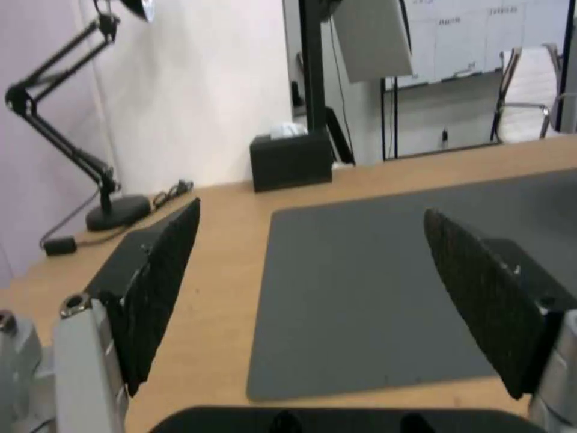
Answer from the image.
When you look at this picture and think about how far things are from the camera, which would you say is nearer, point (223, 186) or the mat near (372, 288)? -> the mat near (372, 288)
